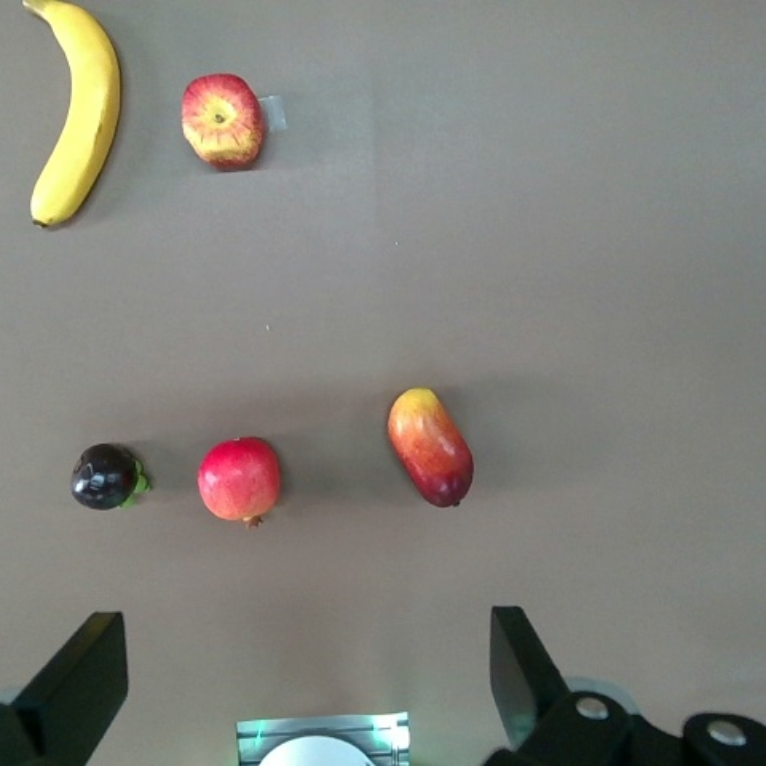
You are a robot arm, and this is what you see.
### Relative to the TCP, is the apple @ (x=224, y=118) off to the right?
No.

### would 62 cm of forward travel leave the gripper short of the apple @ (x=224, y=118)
No.

